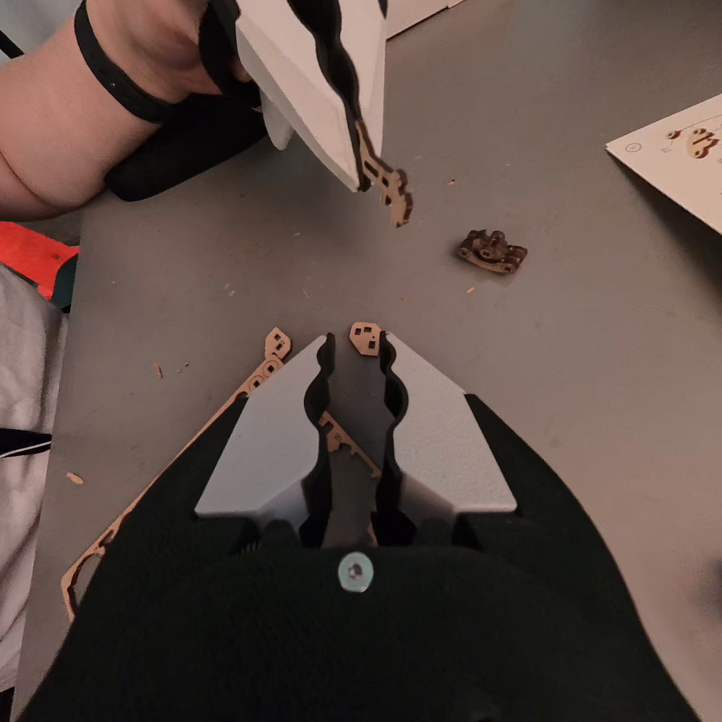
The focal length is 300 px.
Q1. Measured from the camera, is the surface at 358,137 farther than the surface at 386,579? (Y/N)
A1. Y.

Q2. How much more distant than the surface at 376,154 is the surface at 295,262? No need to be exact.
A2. Around 8cm.

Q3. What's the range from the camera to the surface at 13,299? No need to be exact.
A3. Around 23cm.

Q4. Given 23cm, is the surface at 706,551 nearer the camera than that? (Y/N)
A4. Y.

